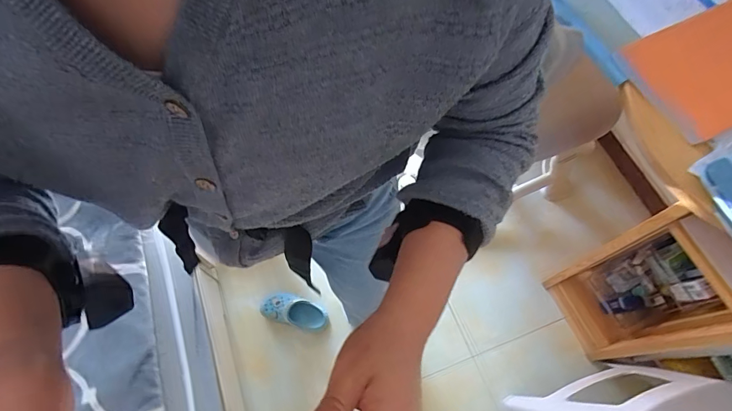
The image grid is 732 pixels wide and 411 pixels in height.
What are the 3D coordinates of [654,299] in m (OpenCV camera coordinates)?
(0.795, 0.258, 1.123)

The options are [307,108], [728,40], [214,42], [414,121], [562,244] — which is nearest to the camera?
[214,42]

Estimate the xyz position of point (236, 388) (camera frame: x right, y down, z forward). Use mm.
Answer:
(-360, 507, 1133)

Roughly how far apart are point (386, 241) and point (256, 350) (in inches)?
39.81

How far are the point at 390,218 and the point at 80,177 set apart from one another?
398 mm

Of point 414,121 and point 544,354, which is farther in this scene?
point 544,354

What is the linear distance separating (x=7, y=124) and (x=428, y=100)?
265 mm

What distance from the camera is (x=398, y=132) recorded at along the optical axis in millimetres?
276

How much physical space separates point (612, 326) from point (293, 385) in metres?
0.922

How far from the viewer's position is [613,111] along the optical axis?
1.006 metres

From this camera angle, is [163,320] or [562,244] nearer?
[163,320]

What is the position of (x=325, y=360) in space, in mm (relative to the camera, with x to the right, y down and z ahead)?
(-133, 506, 1331)

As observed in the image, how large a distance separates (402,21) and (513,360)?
128.7 centimetres

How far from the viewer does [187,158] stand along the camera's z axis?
246 millimetres

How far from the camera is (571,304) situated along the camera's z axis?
1178mm

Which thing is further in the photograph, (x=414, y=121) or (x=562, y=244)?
(x=562, y=244)

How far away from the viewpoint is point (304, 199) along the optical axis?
0.311m

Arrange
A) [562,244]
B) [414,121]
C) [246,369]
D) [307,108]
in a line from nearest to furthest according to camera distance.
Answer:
[307,108] → [414,121] → [246,369] → [562,244]

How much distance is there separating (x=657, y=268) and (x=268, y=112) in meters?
1.090

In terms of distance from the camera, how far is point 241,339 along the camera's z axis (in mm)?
1220

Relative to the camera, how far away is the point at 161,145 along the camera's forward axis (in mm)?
241

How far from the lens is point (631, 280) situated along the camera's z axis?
3.734ft

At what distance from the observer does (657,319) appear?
110.2cm
